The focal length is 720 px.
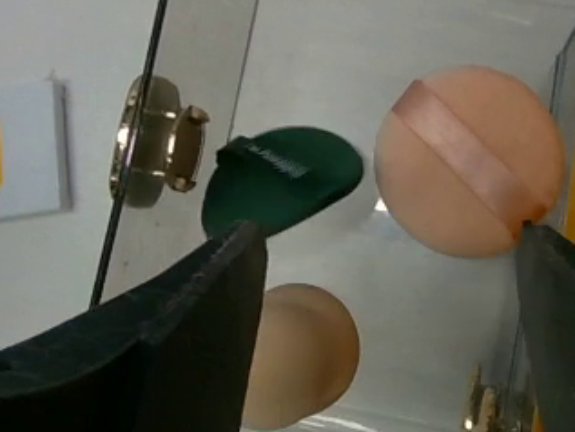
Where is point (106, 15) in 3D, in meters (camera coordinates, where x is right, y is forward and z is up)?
(-0.107, 0.432, 0.120)

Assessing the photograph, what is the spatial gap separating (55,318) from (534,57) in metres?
0.306

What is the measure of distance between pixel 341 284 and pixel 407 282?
3.6 centimetres

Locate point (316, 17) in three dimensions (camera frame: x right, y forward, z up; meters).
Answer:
(0.017, 0.406, 0.115)

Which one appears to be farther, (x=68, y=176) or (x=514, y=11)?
(x=68, y=176)

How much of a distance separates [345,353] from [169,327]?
0.125m

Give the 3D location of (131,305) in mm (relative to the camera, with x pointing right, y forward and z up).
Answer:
(-21, 102, -12)

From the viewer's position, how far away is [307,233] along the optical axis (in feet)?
1.316

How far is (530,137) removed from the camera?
208 mm

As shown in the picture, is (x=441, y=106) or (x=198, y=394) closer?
(x=198, y=394)

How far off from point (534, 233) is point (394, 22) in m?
0.293

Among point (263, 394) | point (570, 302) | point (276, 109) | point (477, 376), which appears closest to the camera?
point (570, 302)

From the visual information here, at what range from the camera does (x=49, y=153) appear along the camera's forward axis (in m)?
0.424

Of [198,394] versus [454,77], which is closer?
[198,394]

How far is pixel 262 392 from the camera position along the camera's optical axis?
19.7 cm

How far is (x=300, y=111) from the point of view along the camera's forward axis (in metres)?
0.406

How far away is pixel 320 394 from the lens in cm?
20.4

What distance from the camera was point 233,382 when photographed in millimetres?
125

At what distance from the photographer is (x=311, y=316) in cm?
20.4

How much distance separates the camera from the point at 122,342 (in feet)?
0.287

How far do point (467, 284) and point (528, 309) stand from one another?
25.6 centimetres

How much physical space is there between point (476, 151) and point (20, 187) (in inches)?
11.73

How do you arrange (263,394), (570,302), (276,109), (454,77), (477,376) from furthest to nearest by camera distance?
(276,109)
(477,376)
(454,77)
(263,394)
(570,302)
